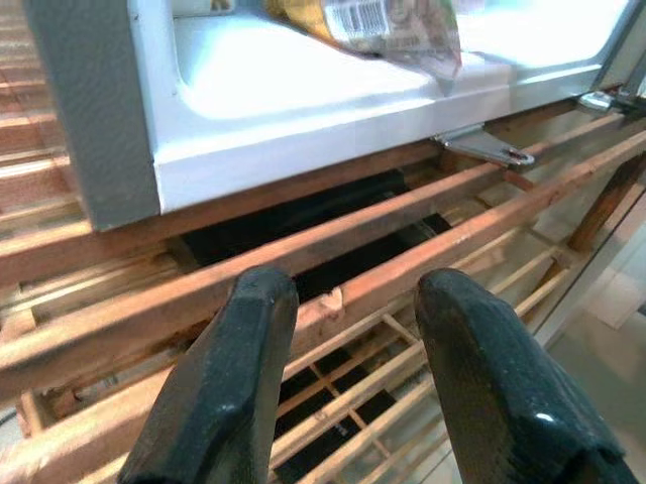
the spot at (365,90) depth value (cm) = 19.8
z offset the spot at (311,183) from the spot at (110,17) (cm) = 9.6
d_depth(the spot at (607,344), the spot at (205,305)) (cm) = 78.8
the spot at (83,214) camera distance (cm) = 15.5
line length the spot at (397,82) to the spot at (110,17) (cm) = 13.6
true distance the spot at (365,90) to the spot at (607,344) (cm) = 103.0
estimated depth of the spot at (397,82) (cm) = 20.8
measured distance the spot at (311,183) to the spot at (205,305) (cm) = 8.6
